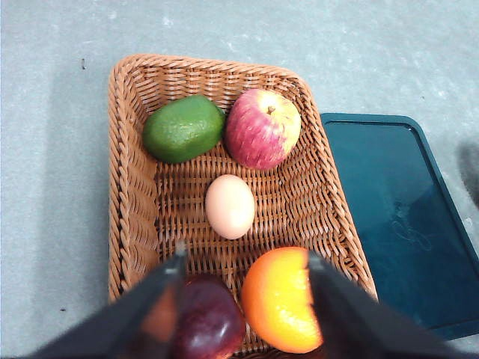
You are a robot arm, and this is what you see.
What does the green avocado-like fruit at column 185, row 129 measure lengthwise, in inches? around 3.0 inches
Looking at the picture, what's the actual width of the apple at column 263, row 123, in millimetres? Something like 68 millimetres.
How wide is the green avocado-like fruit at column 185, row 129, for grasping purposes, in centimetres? Just about 5.2 centimetres.
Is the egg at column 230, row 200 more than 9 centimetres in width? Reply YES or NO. NO
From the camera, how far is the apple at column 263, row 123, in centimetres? I'd estimate 29.9 centimetres.
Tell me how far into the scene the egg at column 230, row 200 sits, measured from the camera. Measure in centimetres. Depth: 29.1 centimetres.
